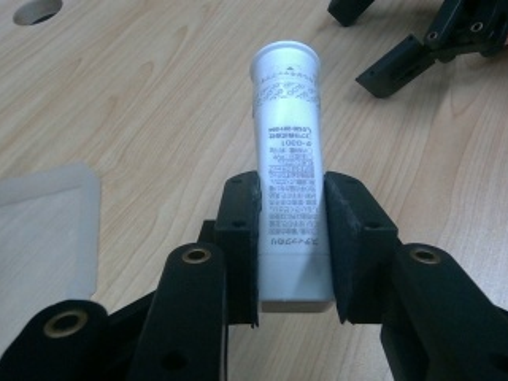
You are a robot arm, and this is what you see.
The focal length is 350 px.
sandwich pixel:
not visible
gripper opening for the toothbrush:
not in this picture
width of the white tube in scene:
1.9 cm
